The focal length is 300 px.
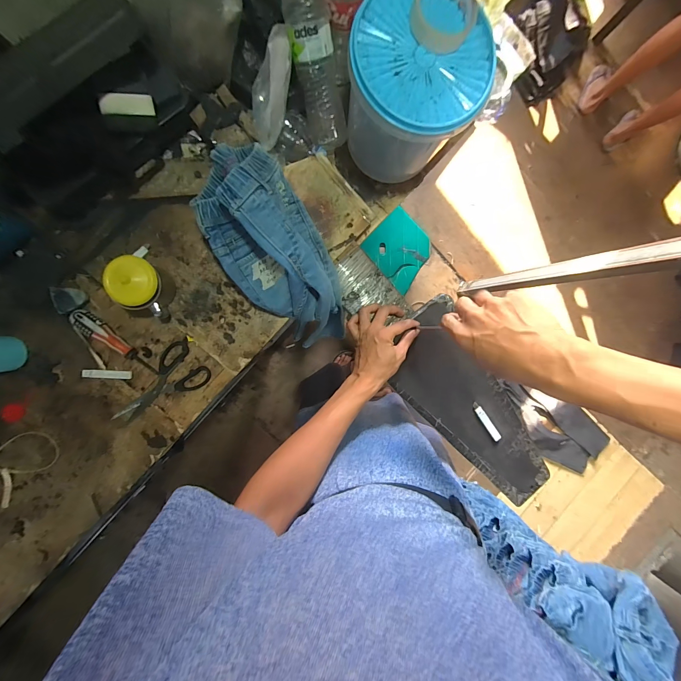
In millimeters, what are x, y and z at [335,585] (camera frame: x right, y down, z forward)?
(-4, 193, 238)

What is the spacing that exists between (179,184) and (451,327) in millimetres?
548

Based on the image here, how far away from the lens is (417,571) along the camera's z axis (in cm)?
28.0

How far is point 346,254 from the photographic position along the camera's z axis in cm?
55.6

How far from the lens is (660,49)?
128.5 centimetres

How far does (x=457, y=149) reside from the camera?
1.542 m

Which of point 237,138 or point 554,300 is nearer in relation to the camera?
point 237,138

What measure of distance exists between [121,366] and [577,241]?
220.2 centimetres

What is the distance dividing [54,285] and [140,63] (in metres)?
0.403

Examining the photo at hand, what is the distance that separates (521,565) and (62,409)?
113.2 cm

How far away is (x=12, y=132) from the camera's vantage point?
1.294 feet

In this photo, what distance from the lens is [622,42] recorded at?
5.650ft

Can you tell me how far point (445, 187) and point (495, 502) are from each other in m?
1.497

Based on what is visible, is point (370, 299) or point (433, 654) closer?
point (433, 654)

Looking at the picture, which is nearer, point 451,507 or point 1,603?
point 451,507

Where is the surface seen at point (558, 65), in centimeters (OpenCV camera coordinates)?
(110.8, -139.9, 154.4)

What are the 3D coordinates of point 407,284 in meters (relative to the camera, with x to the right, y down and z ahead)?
(0.229, -0.191, 1.040)

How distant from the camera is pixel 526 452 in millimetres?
646

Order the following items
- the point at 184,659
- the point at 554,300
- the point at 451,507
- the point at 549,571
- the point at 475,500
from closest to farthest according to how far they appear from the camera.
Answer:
the point at 184,659, the point at 451,507, the point at 549,571, the point at 475,500, the point at 554,300

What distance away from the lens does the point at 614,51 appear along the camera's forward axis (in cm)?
175.5

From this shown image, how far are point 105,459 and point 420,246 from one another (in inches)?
39.93

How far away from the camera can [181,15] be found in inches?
17.51

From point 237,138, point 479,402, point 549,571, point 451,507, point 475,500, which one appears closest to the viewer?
point 451,507
